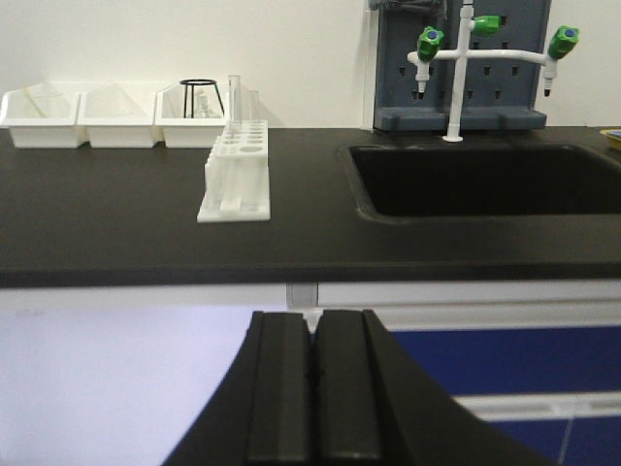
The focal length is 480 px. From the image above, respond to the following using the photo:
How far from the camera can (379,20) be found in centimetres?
113.2

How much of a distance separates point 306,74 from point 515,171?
1.781ft

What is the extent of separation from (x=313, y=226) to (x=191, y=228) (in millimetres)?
163

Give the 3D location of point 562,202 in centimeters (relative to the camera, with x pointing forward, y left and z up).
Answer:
(105.2, -54.4, 3.7)

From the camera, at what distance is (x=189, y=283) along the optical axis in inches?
21.64

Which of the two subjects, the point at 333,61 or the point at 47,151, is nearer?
the point at 47,151

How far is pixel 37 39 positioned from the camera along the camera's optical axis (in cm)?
115.1

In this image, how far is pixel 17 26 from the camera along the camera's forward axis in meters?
1.139

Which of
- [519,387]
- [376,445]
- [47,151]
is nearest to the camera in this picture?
[376,445]

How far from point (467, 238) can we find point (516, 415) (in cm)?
26.4

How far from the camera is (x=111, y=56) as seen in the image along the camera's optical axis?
3.836ft

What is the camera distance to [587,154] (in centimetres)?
100.6

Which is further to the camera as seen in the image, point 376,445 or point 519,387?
point 519,387

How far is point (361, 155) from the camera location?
1045 mm

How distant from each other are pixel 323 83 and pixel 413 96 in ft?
0.739

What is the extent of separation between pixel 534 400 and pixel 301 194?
17.42 inches

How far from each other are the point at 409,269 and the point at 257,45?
2.667 ft

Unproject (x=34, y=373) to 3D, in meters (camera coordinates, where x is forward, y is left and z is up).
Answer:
(0.845, 0.481, -0.268)

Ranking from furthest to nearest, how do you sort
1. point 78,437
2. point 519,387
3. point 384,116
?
point 384,116, point 78,437, point 519,387

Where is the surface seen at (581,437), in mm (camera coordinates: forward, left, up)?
(692, -385, -310)

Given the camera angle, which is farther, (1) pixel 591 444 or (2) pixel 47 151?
(2) pixel 47 151

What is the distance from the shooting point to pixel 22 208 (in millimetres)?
710

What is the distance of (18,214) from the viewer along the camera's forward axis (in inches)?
27.06
